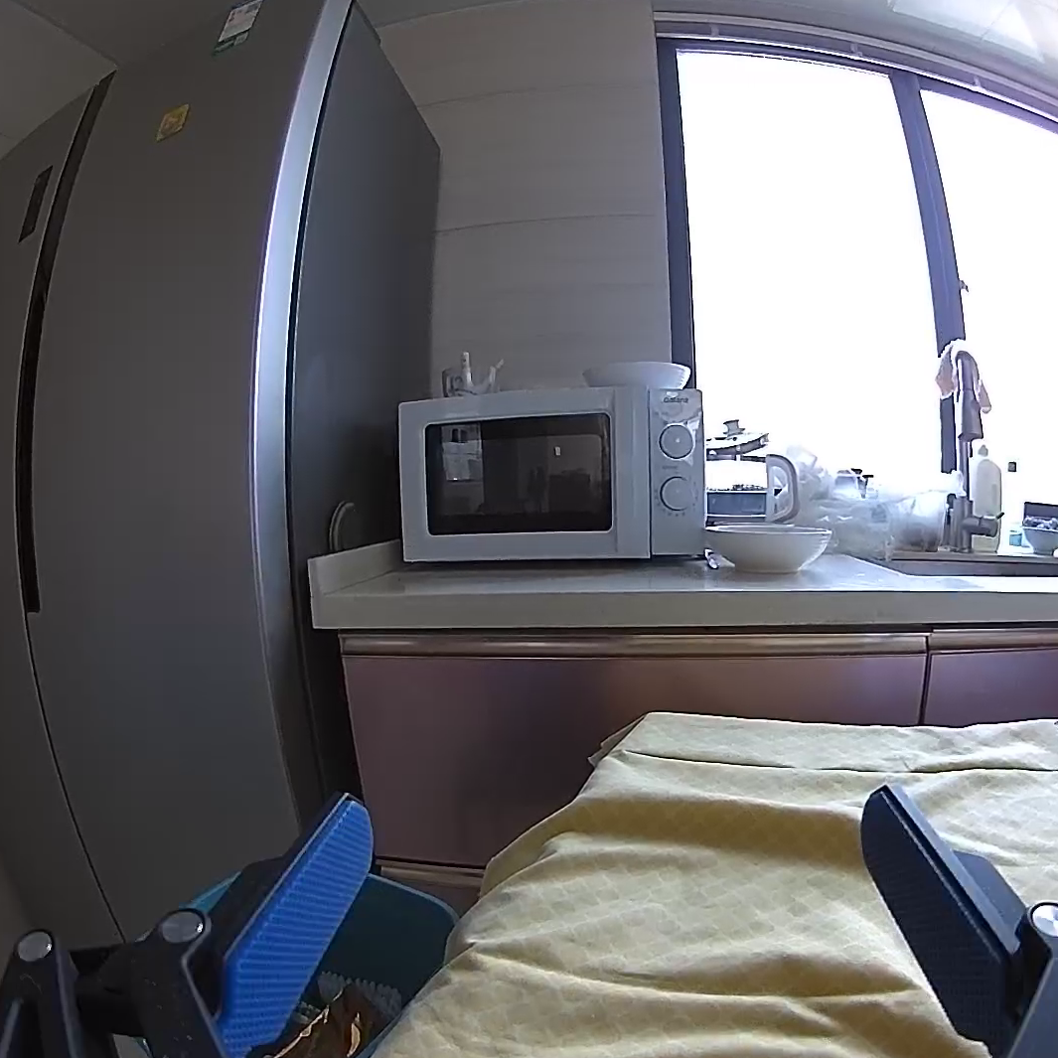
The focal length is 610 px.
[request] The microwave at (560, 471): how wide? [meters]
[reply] 0.242
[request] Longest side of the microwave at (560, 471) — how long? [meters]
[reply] 0.452
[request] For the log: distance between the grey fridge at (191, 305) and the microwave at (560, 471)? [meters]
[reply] 0.564
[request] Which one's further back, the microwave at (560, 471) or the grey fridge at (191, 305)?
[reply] microwave
